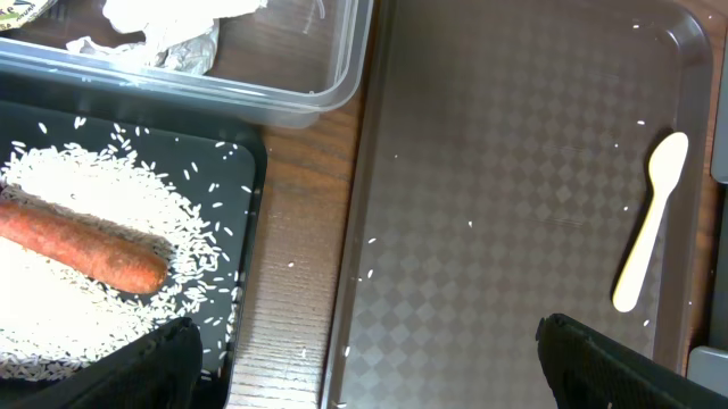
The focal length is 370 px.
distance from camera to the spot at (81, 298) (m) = 0.23
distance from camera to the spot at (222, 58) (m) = 0.25
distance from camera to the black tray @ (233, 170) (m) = 0.25
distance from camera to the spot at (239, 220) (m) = 0.25
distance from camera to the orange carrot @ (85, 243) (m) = 0.21
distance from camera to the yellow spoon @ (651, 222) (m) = 0.31
